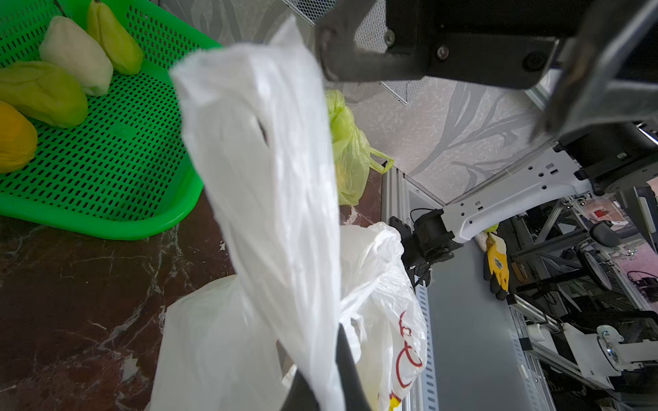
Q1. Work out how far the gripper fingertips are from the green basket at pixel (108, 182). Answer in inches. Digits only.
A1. 14.7

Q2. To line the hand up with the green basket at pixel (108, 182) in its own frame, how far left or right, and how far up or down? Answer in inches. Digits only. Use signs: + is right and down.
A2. [-11.6, 1.0]

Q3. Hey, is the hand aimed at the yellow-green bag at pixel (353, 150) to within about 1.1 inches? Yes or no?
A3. No

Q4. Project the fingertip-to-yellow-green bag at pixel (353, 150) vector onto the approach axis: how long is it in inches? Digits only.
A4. 14.5

